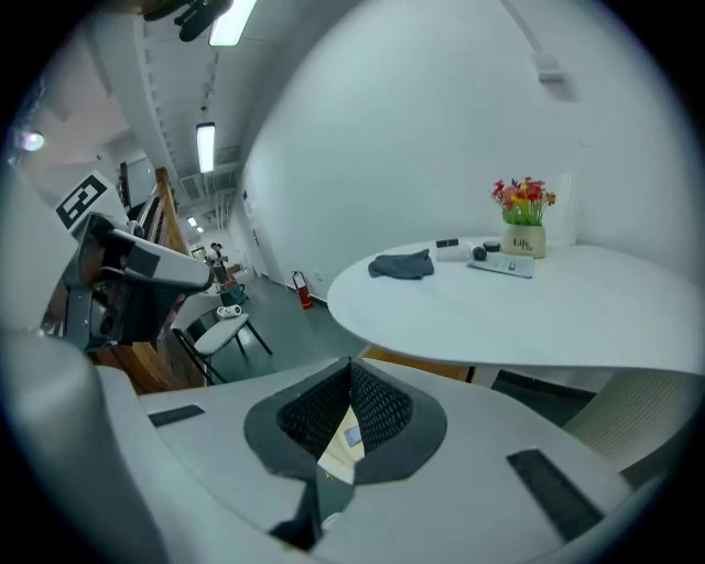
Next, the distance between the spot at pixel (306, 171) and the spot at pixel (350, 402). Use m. 1.42 m
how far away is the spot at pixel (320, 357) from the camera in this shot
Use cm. 118 cm
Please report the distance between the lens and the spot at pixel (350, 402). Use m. 0.10 m
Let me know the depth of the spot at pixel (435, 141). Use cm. 50 cm
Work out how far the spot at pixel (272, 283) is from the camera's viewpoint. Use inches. 128 in
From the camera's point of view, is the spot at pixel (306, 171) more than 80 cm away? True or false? True
